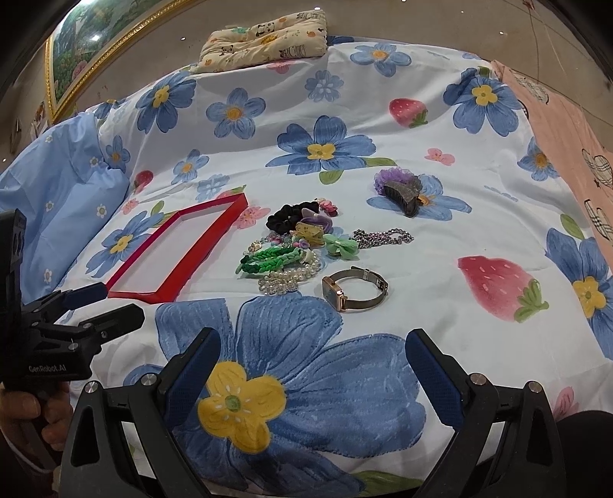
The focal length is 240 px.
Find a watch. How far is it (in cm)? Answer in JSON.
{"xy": [335, 296], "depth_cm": 21.8}
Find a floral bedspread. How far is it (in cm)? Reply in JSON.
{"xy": [311, 403], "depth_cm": 15.7}
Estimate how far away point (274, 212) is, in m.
0.409
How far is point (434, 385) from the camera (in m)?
0.079
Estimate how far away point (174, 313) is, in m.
0.219
